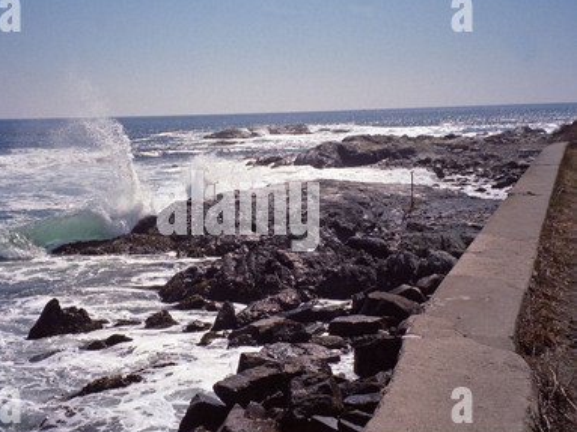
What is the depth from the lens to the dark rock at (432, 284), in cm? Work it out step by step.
Opposite edges: (441, 274), (424, 294)
True size across the view ≈ 30.0 cm
Size in pixels = sqrt((441 - 424)^2 + (294 - 274)^2) = 26 px
Focal length ≈ 530 px
Distance = focal length * true size / size in pixels = 530 * 30.0 / 26 = 611.5 cm
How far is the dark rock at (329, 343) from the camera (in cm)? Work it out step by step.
Opposite edges: (310, 340), (348, 343)
True size across the view ≈ 36.1 cm
Size in pixels = sqrt((348 - 310)^2 + (343 - 340)^2) = 38 px
Distance = focal length * true size / size in pixels = 530 * 36.1 / 38 = 503.5 cm
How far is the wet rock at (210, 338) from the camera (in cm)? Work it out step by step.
Opposite edges: (196, 344), (219, 332)
True size across the view ≈ 29.0 cm
Size in pixels = sqrt((219 - 196)^2 + (344 - 332)^2) = 26 px
Distance = focal length * true size / size in pixels = 530 * 29.0 / 26 = 591.2 cm
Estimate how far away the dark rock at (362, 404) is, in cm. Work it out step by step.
Opposite edges: (343, 400), (381, 397)
True size across the view ≈ 24.3 cm
Size in pixels = sqrt((381 - 343)^2 + (400 - 397)^2) = 38 px
Distance = focal length * true size / size in pixels = 530 * 24.3 / 38 = 338.9 cm
